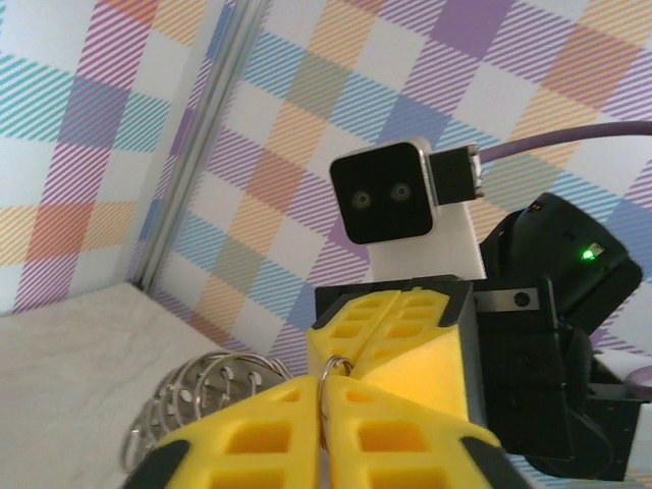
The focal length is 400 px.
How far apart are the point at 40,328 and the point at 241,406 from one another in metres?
0.617

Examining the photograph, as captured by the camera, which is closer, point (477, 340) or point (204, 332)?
point (477, 340)

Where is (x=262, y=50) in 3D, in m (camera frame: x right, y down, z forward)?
(-0.099, -0.334, 0.681)

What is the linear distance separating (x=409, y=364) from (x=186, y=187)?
0.707 m

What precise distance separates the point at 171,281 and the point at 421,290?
740 millimetres

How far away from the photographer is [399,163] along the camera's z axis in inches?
6.50

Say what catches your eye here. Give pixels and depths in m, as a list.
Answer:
- metal corner post (188, 153): 0.722 m

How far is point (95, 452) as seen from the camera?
0.433m

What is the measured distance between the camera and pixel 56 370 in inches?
19.87

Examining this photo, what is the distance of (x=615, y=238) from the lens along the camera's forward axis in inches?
8.04

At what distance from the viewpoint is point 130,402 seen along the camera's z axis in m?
0.513

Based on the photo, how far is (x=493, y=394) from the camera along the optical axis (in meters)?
0.153

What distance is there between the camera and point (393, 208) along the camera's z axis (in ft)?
0.564

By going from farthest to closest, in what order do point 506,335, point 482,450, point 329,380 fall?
point 506,335 > point 329,380 > point 482,450

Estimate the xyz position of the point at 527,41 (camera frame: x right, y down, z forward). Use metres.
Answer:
(0.294, -0.291, 0.562)

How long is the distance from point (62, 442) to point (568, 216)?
20.35 inches

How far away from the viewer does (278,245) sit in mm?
724

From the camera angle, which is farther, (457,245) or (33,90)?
(33,90)
